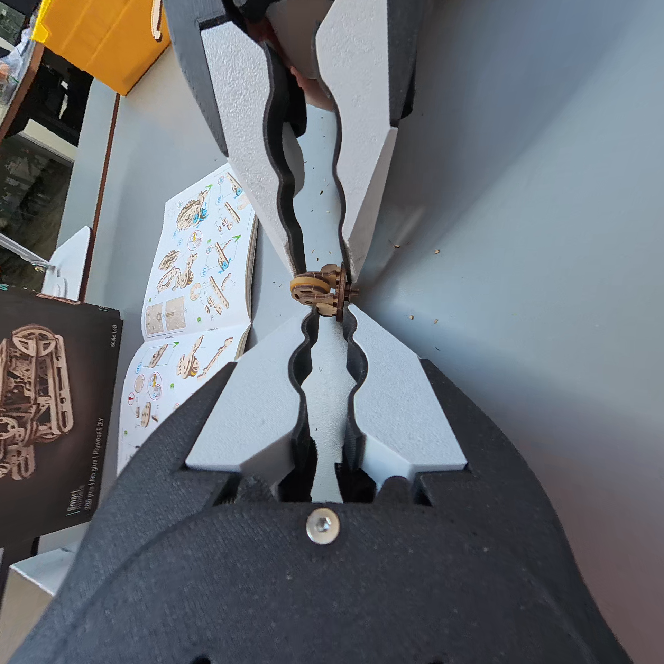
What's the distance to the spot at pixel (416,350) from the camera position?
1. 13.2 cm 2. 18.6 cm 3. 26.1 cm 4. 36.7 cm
1.
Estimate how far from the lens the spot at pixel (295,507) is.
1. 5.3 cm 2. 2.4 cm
1.
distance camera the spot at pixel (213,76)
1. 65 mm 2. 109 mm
2.
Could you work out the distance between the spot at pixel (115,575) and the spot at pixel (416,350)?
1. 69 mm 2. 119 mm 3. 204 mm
2.
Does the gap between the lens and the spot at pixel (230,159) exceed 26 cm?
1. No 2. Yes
1.
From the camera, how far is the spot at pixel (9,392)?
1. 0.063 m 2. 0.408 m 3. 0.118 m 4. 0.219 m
4.
